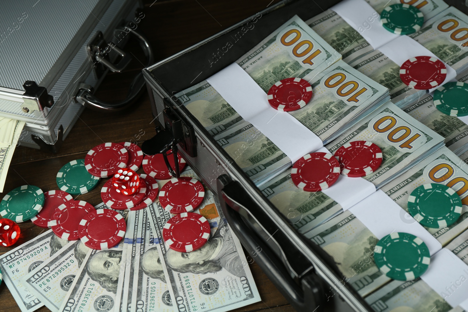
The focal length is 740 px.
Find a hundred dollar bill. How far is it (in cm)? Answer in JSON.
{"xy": [392, 141], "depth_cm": 60.0}
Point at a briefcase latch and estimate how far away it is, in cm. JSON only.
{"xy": [172, 139], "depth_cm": 59.2}
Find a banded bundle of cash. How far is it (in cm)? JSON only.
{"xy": [312, 115], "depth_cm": 61.6}
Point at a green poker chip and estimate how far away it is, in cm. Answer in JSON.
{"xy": [435, 205], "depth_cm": 56.1}
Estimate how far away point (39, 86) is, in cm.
60.6
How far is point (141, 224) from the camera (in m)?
0.619
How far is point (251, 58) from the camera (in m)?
0.658
